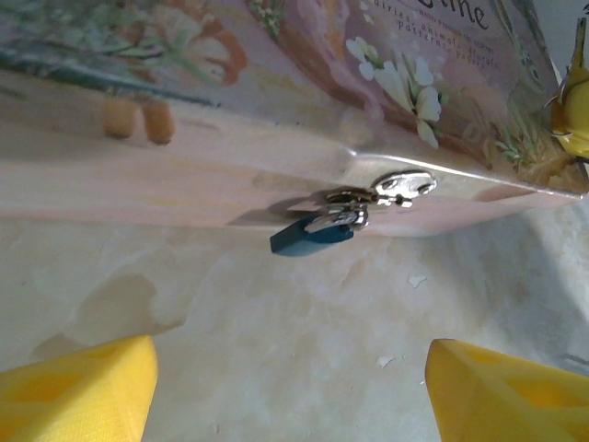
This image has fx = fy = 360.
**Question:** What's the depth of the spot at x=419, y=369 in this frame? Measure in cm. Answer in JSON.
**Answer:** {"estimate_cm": 19.4}

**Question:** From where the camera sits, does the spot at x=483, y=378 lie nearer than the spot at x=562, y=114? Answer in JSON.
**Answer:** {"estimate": true}

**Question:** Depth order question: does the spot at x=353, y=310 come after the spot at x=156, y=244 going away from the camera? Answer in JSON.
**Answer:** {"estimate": true}

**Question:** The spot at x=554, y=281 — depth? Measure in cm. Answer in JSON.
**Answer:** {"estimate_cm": 30.8}

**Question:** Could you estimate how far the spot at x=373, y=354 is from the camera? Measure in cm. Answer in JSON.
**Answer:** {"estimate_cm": 18.0}

